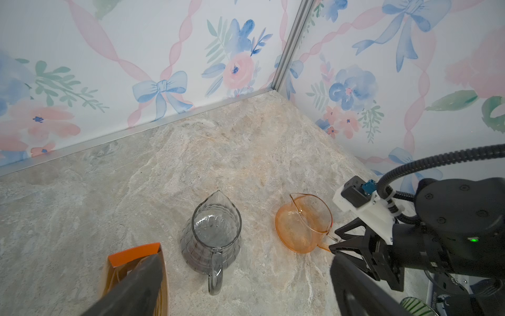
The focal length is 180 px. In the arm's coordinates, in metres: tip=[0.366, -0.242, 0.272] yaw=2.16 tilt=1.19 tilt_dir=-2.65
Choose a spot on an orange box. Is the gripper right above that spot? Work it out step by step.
Orange box: pixel (121, 262)
Where the gripper would land: (208, 306)
Offset right in the image ≈ -0.111 m
Offset up in the image ≈ 0.028 m
Image right, in the arm's axes = (cos(yaw), sin(yaw)) = (cos(2.16), sin(2.16)) = (-0.556, 0.831)
Image up, in the arm's axes = (-sin(yaw), cos(yaw)) = (-0.831, -0.556)
Move = offset right * image right + offset up * image up = -0.111 * (-0.556, 0.831) + 0.028 * (-0.831, -0.556) = (0.038, -0.108) m
New position = tip + move = (0.366, -0.242) + (0.038, -0.108) = (0.404, -0.350) m
Distance to move = sqrt(0.038^2 + (-0.108)^2) = 0.114 m
Lined up (within 0.02 m)? 0.114 >= 0.02, so no
